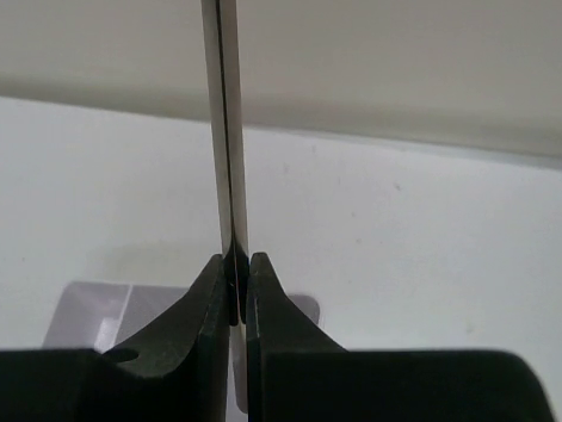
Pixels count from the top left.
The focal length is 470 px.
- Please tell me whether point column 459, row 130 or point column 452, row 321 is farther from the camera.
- point column 459, row 130
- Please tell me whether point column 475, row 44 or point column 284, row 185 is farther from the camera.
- point column 284, row 185
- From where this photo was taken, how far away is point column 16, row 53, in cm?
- approx. 37.4 cm
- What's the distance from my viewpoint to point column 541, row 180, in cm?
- approx. 37.5 cm
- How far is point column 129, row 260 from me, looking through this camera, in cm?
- approx. 34.5 cm
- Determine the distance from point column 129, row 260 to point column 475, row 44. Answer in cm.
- approx. 28.1 cm
